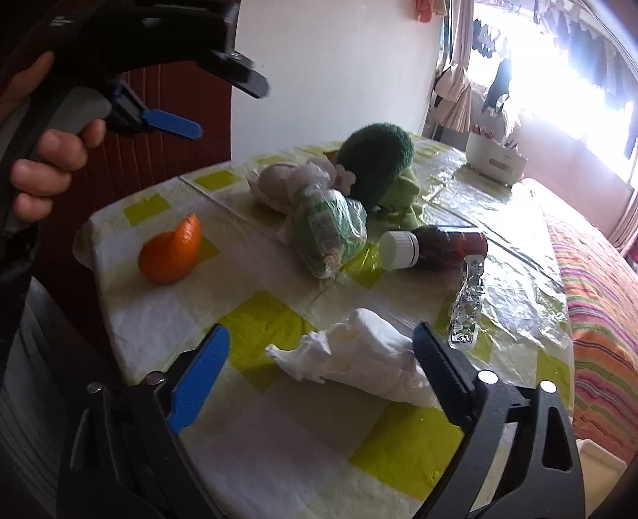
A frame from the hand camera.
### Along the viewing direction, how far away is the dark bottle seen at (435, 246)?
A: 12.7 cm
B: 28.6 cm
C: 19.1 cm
C

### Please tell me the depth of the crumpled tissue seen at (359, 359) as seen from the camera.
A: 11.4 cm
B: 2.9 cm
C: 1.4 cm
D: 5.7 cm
A

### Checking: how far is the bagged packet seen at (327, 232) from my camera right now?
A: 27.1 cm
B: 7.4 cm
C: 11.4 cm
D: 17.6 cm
D

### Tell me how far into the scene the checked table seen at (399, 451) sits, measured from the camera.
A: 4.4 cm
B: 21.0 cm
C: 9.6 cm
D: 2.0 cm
C

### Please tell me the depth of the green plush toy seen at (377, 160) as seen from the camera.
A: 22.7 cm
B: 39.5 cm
A

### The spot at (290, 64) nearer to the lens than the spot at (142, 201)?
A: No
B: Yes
A

